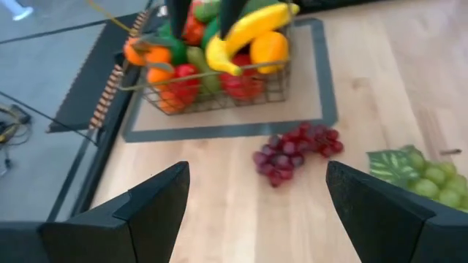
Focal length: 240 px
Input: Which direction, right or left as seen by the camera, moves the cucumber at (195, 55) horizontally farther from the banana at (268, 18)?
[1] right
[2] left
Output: [2] left
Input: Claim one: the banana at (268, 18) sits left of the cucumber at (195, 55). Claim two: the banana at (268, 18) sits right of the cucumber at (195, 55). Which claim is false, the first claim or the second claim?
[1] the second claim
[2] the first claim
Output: [2] the first claim
